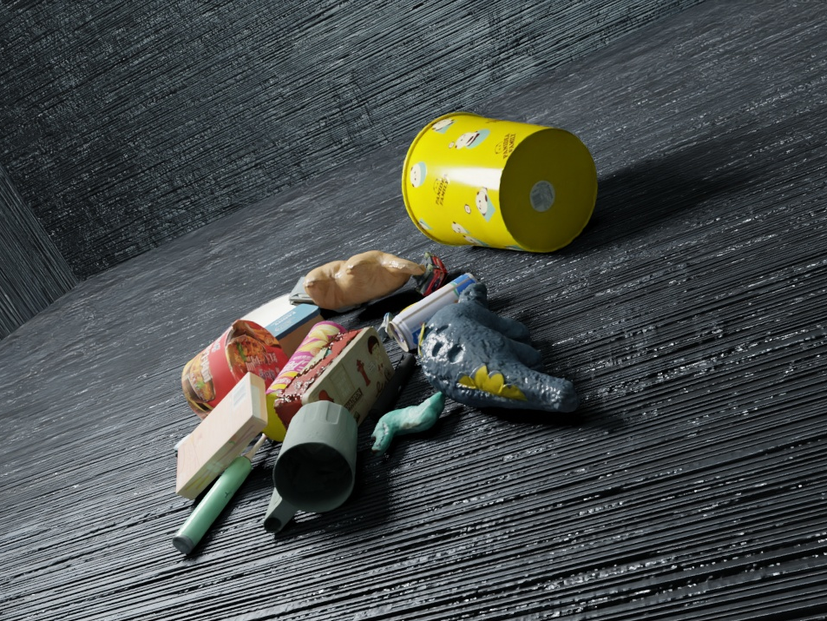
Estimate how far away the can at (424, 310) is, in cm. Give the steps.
Edges: (470, 273), (400, 348)
True span ≈ 14.3 cm
Span in pixels = √((470 − 400)² + (348 − 273)²) = 103 px
Focal length ≈ 800 px
Depth = focal length × true span / span in pixels = 800 × 14.3 / 103 = 111.1 cm
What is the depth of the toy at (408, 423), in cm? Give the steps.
Edges: (372, 436), (445, 399)
True span ≈ 9.1 cm
Span in pixels = √((445 − 372)² + (436 − 399)²) = 82 px
Depth = focal length × true span / span in pixels = 800 × 9.1 / 82 = 88.8 cm
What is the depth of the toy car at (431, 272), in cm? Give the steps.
Edges: (438, 256), (421, 295)
True span ≈ 6.7 cm
Span in pixels = √((438 − 421)² + (295 − 256)²) = 43 px
Depth = focal length × true span / span in pixels = 800 × 6.7 / 43 = 124.7 cm
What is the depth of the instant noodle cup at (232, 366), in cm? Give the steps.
Edges: (190, 407), (273, 335)
True span ≈ 15.8 cm
Span in pixels = √((273 − 190)² + (407 − 335)²) = 110 px
Depth = focal length × true span / span in pixels = 800 × 15.8 / 110 = 114.9 cm
